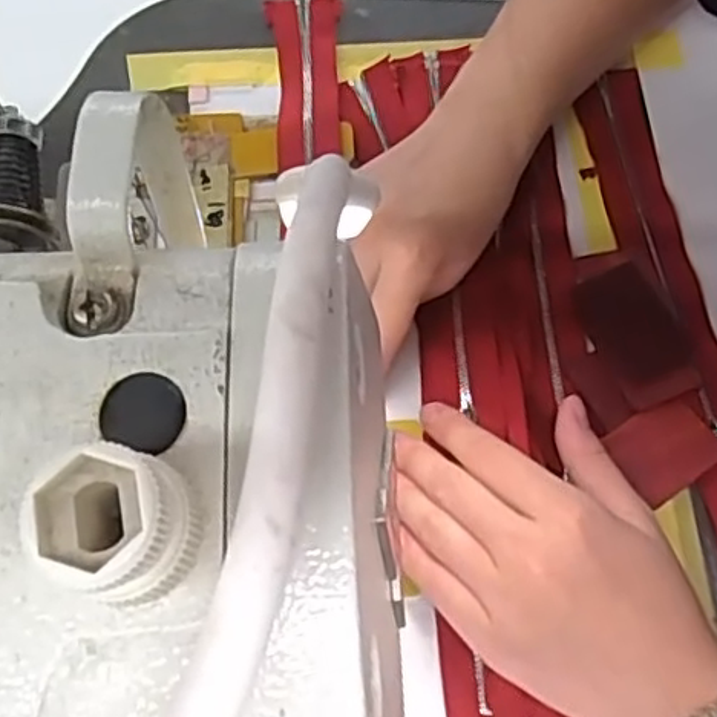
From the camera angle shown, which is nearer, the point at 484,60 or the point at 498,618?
the point at 498,618

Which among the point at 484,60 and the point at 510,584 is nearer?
the point at 510,584

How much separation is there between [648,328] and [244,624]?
33.2 centimetres

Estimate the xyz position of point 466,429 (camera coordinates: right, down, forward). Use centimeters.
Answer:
(4.3, 2.7, 34.9)

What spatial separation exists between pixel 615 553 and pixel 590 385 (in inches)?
3.70

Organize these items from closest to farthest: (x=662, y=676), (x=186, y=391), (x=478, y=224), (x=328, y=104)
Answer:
(x=186, y=391), (x=662, y=676), (x=478, y=224), (x=328, y=104)

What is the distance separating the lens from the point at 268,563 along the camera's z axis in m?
0.111

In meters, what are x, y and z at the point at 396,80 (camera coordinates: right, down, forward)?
(0.020, -0.146, 0.432)

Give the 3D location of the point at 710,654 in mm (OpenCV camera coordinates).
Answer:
(122, 101, 321)

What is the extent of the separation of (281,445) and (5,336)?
50mm

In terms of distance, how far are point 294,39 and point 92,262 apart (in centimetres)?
34.5

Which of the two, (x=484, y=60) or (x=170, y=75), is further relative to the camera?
(x=170, y=75)

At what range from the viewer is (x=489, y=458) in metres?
0.340

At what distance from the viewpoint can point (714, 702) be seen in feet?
1.034

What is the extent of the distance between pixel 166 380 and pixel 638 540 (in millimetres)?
248

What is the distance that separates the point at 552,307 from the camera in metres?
0.406

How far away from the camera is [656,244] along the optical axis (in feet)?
1.360

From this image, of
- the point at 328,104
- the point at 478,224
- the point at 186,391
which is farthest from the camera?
the point at 328,104

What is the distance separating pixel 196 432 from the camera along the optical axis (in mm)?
127

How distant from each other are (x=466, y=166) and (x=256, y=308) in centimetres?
24.6

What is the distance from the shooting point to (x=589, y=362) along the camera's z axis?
0.398 metres

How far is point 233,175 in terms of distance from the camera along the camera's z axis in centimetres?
41.7

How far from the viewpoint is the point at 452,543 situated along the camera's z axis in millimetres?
333
